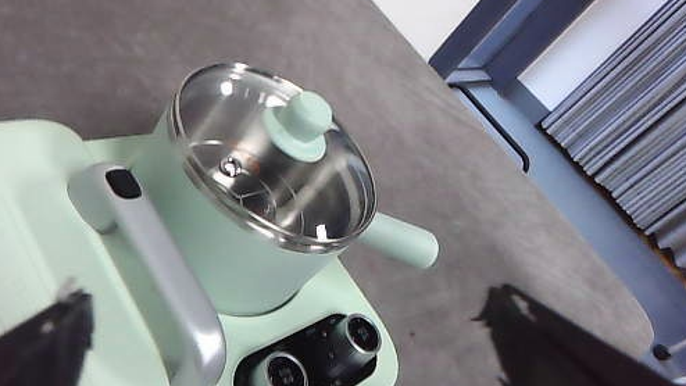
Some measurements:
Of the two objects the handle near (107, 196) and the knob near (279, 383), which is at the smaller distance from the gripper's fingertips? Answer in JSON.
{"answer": "handle"}

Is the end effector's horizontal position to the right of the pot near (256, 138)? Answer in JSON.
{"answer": true}

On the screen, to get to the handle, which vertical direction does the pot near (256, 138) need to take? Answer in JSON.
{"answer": "down"}

